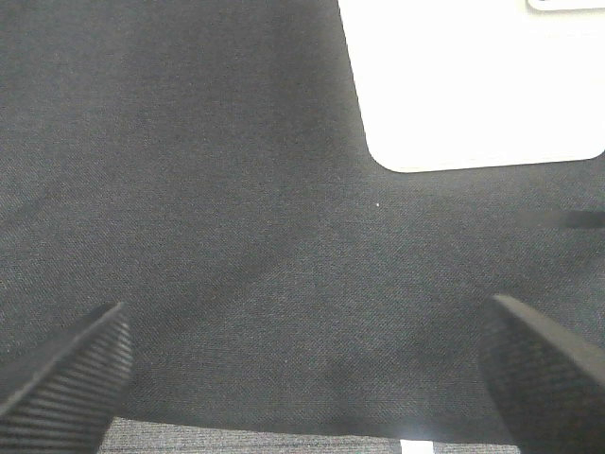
Query: What's the depth to the surface at (2,249)?
Result: 36.8 cm.
Query: What's the depth of the surface at (151,133) in this frame?
Result: 43.1 cm.
Query: In terms of distance to the camera, which is greater: the surface at (117,232) or the surface at (335,57)?
Result: The surface at (335,57).
Query: Judge whether the surface at (450,170) lies more than 80 cm away from the camera.
Result: No.
Query: Estimate the true distance between the surface at (151,133) and the surface at (2,249).
Result: 15.1 cm.
Query: how far away is the surface at (139,372) from the camera in this shot
Result: 31.6 cm.
Query: Is the surface at (433,306) out past 70 cm from the camera?
Result: No.
Query: How much distance lies between the surface at (450,170) and the surface at (433,306), point to point?
Result: 12.3 cm.
